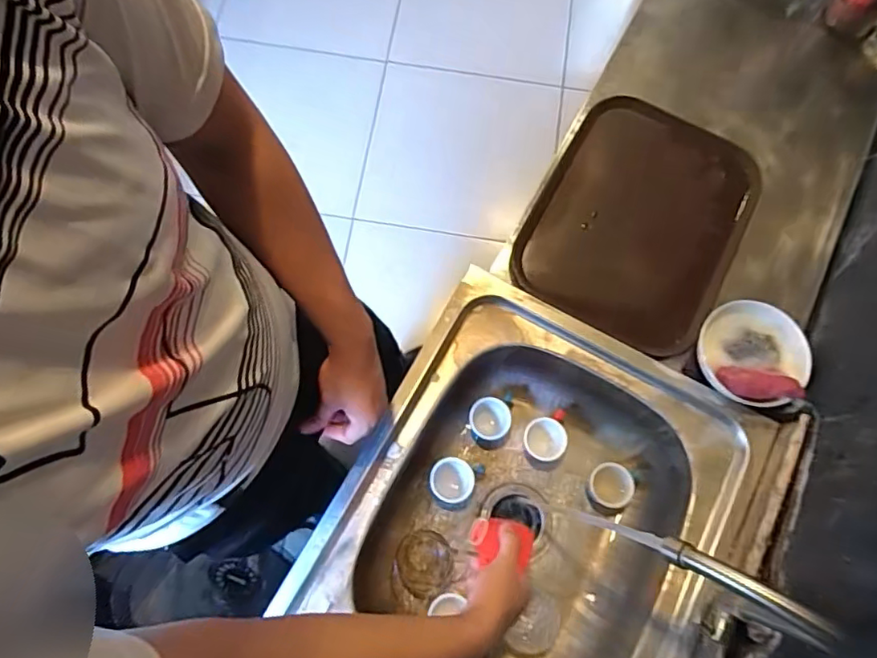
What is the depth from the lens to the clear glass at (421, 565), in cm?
80.3
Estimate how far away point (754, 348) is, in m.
0.773
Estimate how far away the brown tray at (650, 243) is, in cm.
88.2
